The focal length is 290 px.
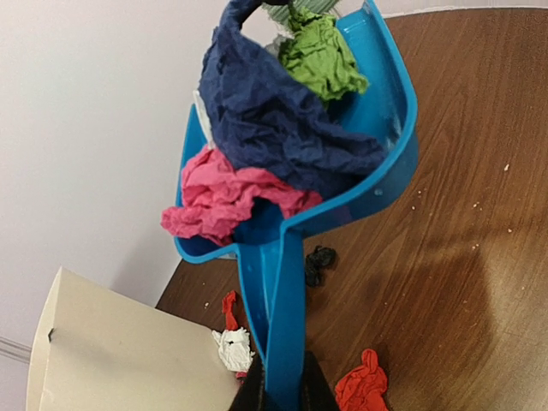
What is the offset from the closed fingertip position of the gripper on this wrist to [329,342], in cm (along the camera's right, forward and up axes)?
(5.5, 22.0, -9.8)

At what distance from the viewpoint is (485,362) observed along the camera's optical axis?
194mm

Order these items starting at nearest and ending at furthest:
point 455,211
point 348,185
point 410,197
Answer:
point 348,185 → point 455,211 → point 410,197

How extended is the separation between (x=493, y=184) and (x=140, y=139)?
1.993 feet

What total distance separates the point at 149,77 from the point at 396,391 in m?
0.659

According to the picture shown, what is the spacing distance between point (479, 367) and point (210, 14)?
757 millimetres

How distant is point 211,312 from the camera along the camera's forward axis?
480 mm

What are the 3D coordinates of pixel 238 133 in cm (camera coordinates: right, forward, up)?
(-1.4, 9.5, 2.7)

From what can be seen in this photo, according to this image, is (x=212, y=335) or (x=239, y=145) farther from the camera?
(x=212, y=335)

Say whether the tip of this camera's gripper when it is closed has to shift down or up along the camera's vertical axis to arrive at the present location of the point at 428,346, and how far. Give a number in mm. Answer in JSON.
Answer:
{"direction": "down", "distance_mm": 77}

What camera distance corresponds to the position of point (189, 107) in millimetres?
573

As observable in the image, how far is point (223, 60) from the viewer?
95 mm

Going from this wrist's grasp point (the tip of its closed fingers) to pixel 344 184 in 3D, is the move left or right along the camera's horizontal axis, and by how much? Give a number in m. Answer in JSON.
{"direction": "right", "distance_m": 0.020}

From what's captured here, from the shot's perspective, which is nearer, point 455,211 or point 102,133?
point 455,211

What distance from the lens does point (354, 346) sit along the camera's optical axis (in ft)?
0.956

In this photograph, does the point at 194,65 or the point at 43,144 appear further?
the point at 194,65

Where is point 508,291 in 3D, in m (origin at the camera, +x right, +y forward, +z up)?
(0.215, 0.209, -0.073)

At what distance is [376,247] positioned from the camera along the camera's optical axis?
0.333 metres

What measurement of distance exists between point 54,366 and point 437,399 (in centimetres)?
34.9

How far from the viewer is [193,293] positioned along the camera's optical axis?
0.544m

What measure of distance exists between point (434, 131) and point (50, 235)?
2.382 feet

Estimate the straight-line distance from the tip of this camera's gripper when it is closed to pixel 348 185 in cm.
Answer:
6.6

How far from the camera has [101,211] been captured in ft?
1.736

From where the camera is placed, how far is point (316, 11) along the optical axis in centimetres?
11.6

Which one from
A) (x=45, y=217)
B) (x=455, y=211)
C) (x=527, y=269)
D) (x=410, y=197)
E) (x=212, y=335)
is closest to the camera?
(x=527, y=269)

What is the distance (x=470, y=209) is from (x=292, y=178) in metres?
0.270

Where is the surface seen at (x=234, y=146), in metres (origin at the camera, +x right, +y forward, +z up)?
(-0.016, 0.096, 0.023)
